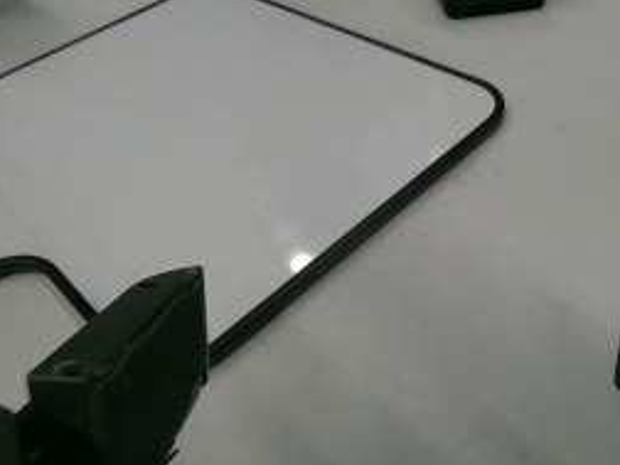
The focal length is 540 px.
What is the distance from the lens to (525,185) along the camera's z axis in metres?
0.170

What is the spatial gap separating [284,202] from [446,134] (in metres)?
0.063

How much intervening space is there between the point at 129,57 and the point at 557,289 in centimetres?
22.0

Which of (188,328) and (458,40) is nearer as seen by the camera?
(188,328)

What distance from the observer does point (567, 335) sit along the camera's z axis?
0.429 ft

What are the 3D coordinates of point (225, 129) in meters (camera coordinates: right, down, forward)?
(-0.032, -0.040, 0.212)

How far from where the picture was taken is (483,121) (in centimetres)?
19.0

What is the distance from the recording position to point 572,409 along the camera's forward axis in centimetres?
11.8

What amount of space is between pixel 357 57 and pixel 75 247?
5.34 inches

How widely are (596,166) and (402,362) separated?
0.098 m

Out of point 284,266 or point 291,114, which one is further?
point 291,114

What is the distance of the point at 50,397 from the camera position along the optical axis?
2.48 inches

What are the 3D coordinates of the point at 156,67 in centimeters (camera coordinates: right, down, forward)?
(-6.9, -7.5, 25.4)

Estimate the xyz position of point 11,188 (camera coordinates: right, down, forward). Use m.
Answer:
(-0.110, -0.016, 0.209)

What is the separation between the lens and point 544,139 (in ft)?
0.604

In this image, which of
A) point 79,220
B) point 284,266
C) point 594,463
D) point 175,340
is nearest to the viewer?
point 175,340

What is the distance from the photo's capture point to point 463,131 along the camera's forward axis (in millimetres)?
188

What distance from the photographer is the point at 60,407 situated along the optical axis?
63 mm

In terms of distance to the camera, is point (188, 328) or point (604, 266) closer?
point (188, 328)

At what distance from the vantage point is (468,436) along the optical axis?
11.8 centimetres

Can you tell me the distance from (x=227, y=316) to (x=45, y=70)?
18.7 centimetres

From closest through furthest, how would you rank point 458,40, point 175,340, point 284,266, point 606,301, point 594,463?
point 175,340
point 594,463
point 606,301
point 284,266
point 458,40

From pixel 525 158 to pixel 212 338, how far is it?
11.8cm
